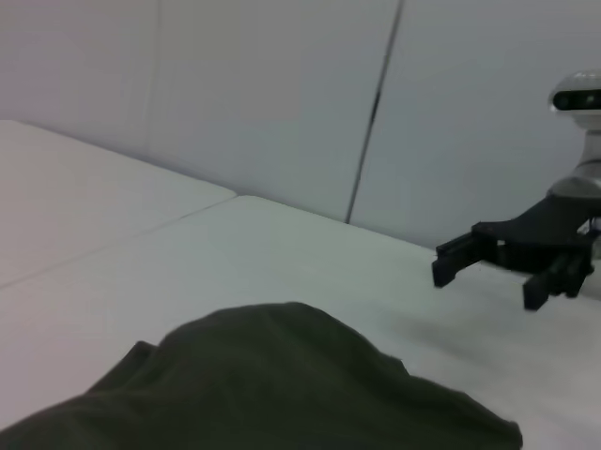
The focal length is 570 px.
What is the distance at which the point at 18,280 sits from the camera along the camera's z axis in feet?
1.70

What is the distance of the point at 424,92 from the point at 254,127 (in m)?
0.26

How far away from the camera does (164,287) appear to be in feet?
1.82

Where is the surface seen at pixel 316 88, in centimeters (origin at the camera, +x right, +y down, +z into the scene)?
(3.4, -20.5, 83.6)

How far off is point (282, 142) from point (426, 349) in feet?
1.46

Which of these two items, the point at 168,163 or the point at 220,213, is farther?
the point at 168,163

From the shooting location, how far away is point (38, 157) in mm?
875

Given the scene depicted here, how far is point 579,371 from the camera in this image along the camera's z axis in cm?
54.3

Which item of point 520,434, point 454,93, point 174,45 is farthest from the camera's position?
point 174,45

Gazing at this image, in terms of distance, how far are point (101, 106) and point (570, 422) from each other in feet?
2.72

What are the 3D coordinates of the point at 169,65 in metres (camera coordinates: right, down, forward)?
(-0.197, -0.260, 0.911)

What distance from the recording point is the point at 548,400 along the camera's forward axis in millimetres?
485

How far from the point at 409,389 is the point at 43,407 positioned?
9.51 inches

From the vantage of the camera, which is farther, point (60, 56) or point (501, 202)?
point (60, 56)

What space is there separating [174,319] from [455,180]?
467mm

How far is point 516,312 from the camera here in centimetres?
65.1

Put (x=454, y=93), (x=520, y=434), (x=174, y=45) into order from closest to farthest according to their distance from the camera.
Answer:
1. (x=520, y=434)
2. (x=454, y=93)
3. (x=174, y=45)

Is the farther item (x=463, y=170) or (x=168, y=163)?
(x=168, y=163)

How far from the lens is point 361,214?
2.817 feet

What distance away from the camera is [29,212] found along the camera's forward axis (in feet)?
2.21

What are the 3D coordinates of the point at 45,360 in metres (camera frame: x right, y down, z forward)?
(-0.178, 0.095, 0.415)

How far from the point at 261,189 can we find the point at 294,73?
186 millimetres

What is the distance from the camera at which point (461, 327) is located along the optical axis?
58.9 cm
